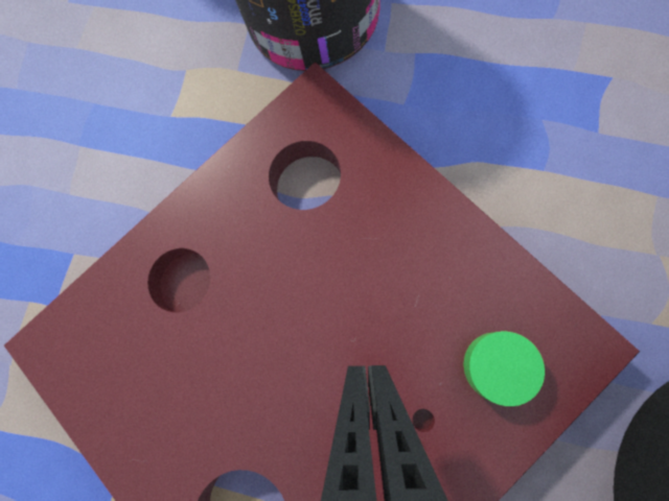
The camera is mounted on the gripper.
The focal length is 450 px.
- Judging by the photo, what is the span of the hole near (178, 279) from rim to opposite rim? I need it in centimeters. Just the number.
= 3.0
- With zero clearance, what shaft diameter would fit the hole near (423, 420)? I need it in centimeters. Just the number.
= 0.9
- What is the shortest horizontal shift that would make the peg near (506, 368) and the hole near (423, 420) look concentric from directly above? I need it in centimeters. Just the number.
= 3.8
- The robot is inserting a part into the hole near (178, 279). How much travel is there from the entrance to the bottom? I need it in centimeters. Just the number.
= 1.3
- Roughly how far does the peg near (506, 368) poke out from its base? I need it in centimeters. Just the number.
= 1.2
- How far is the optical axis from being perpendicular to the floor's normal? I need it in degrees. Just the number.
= 77
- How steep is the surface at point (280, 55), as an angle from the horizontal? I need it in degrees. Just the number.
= 90
